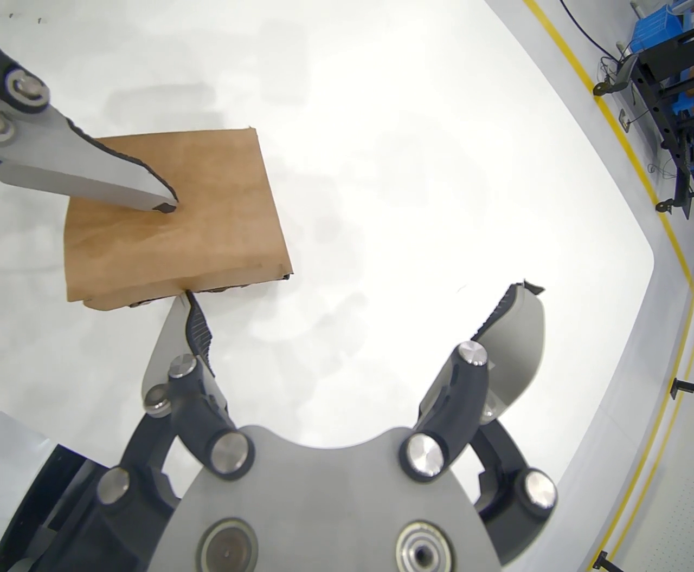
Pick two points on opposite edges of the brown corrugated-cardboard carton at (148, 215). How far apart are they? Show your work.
Physical span ≈ 8.6 cm
Endpoints: (64, 231), (272, 194)
Span in the image = √((272 − 64)² + (231 − 194)²) = 211 px
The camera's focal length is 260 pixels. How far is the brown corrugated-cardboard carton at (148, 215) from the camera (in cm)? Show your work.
Distance = focal length × physical span ÷ span in the image = 260 × 8.6 ÷ 211 = 10.6 cm
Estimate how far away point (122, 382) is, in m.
0.194
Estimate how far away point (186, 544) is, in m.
0.042
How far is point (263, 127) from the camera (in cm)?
21.1
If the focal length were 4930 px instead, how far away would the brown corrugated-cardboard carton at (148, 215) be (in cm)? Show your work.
Distance = focal length × physical span ÷ span in the image = 4930 × 8.6 ÷ 211 = 200.9 cm
